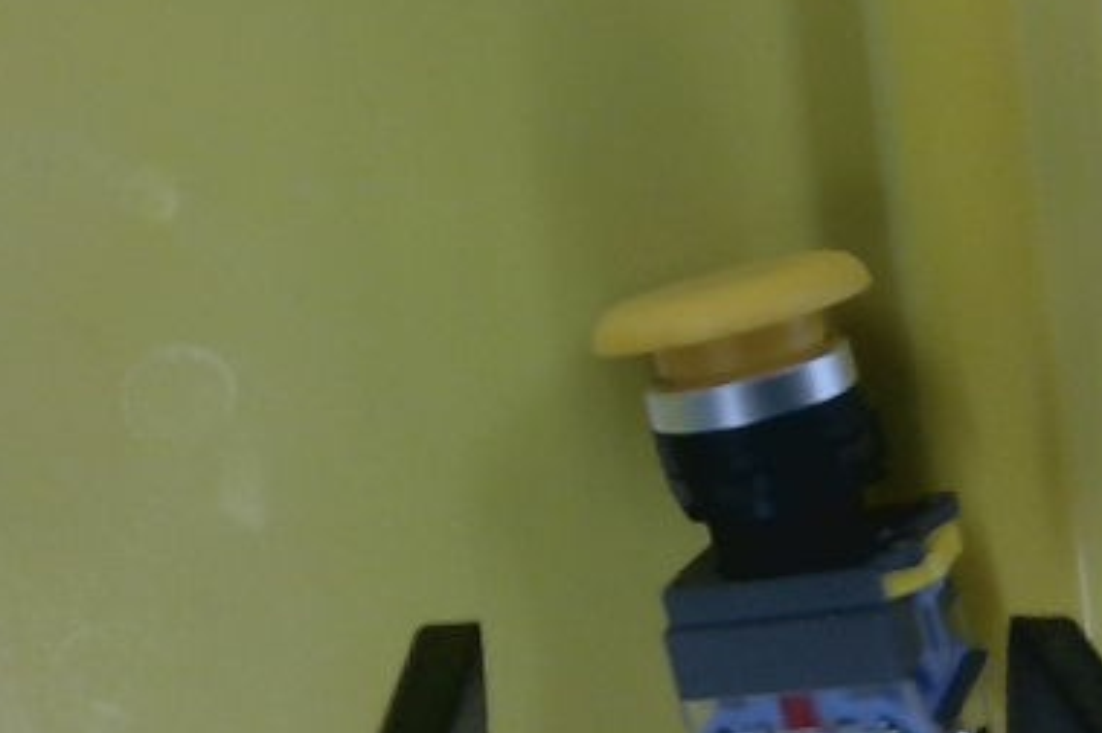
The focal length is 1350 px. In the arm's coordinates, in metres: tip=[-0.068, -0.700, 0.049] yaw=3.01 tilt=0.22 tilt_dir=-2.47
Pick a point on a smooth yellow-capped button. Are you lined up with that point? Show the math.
Smooth yellow-capped button: at (748, 318)
Where the gripper would land: (714, 648)
Gap right in the image ≈ 0.005 m
Gap up in the image ≈ 0.043 m
Image right, in the arm's axes = (cos(yaw), sin(yaw)) = (cos(3.01), sin(3.01)) = (-0.991, 0.131)
Image up, in the arm's axes = (-sin(yaw), cos(yaw)) = (-0.131, -0.991)
Move = gap right · image right + gap up · image up = 0.005 · (-0.991, 0.131) + 0.043 · (-0.131, -0.991) = (-0.011, -0.042) m
Target = tip + move = (-0.068, -0.700) + (-0.011, -0.042) = (-0.079, -0.742) m
Length of the move = √((-0.011)² + (-0.042)²) = 0.043 m
Lined up (within 0.02 m)? 0.043 ≥ 0.02, so no
